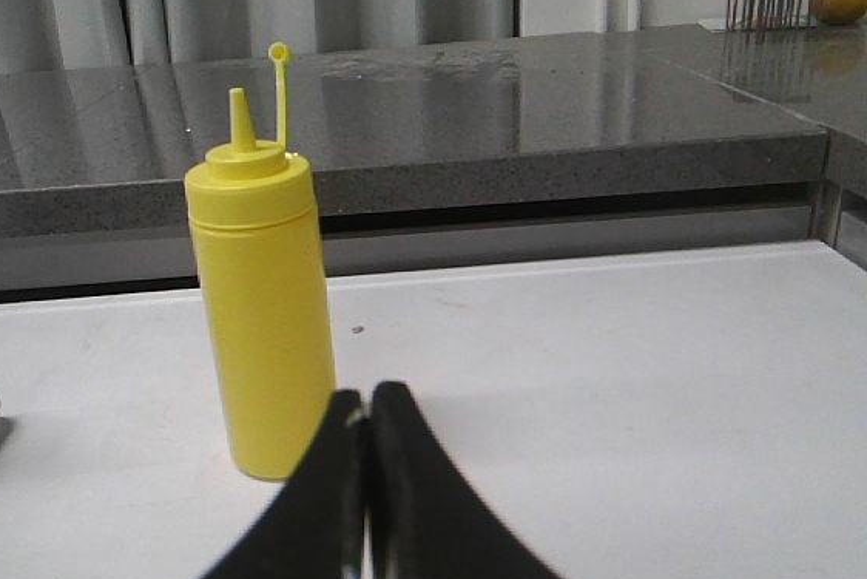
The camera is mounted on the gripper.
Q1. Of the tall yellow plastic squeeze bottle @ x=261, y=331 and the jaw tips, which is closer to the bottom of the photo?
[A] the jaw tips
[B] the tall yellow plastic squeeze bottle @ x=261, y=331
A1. A

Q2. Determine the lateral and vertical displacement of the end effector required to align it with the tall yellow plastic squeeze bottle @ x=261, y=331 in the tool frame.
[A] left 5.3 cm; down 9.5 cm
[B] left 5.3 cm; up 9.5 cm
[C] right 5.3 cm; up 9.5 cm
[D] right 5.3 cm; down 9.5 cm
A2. A

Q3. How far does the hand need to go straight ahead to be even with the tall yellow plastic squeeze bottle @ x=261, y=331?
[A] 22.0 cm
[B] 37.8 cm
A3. A

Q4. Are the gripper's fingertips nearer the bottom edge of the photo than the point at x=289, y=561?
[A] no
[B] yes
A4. A

